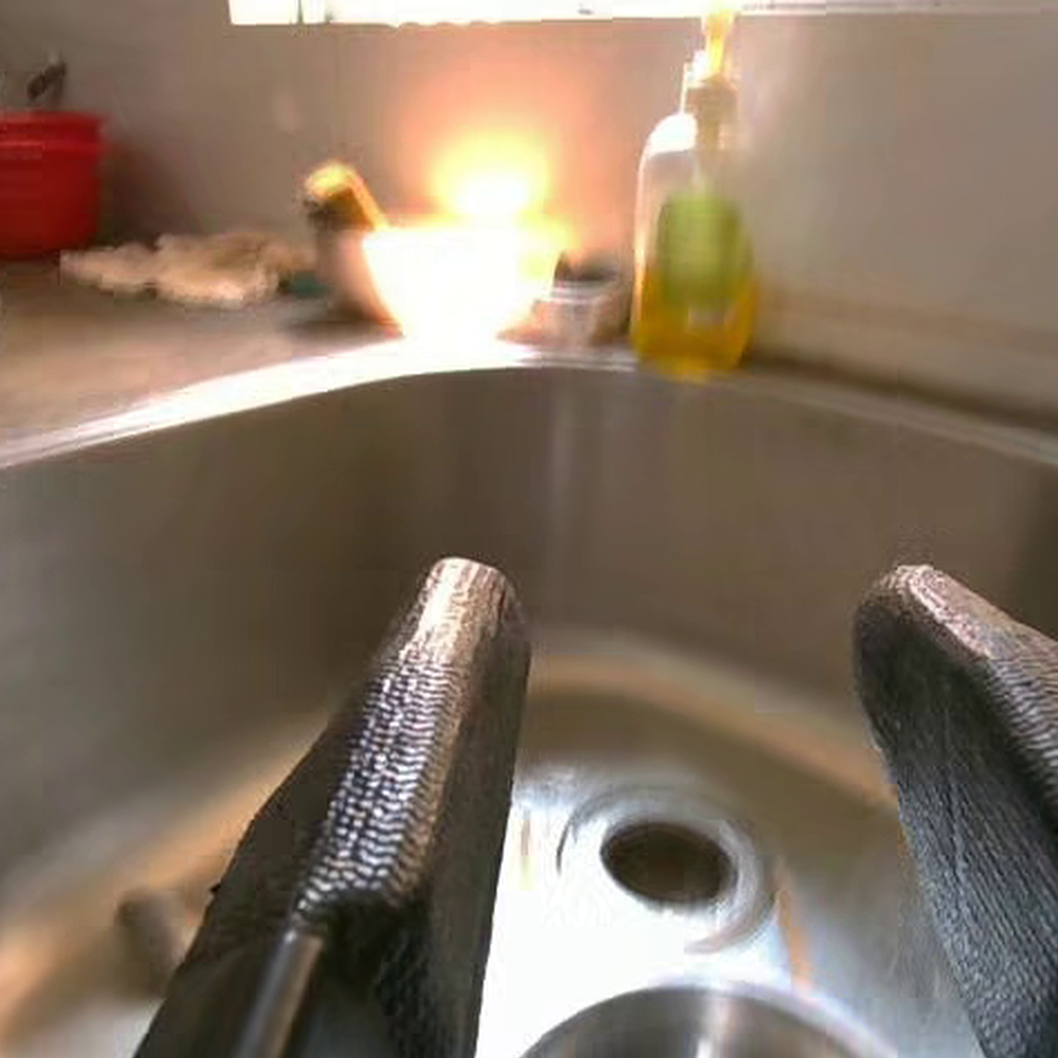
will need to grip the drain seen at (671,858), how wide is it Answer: 6.5 cm
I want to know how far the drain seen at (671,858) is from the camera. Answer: 44.8 cm
